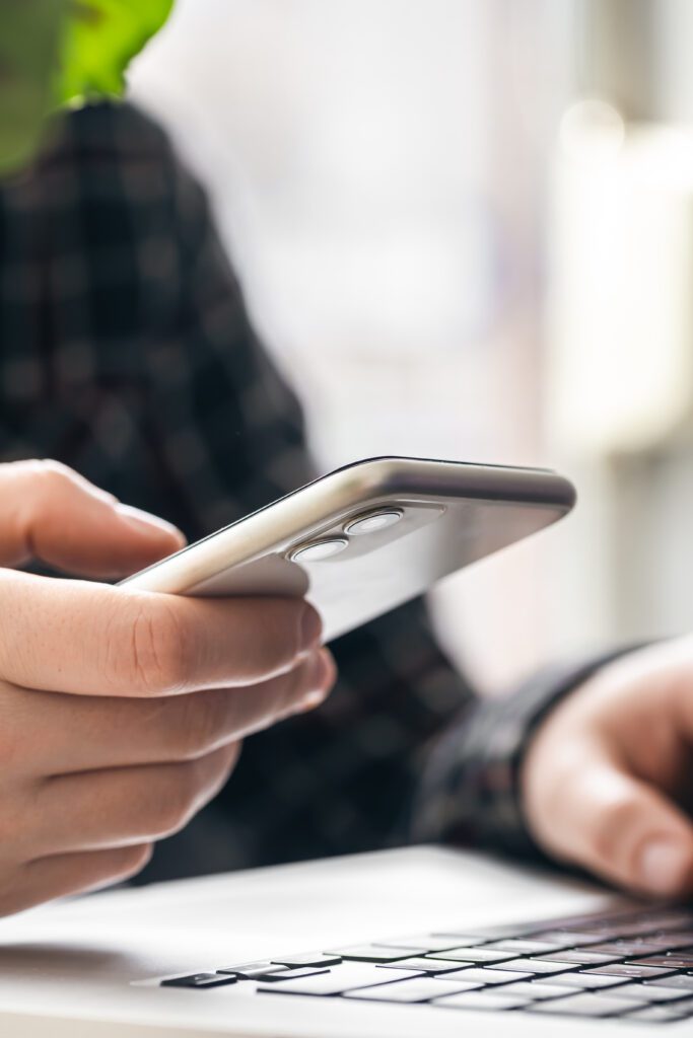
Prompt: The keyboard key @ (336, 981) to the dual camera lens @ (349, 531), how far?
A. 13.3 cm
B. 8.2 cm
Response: B

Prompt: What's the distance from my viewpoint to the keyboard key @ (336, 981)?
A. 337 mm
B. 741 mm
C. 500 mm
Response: A

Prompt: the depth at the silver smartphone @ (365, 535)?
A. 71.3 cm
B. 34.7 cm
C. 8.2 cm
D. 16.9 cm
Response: B

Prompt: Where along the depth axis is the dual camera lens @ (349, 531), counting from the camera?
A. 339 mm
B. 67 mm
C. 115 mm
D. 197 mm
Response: A

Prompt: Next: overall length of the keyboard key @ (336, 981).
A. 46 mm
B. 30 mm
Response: B

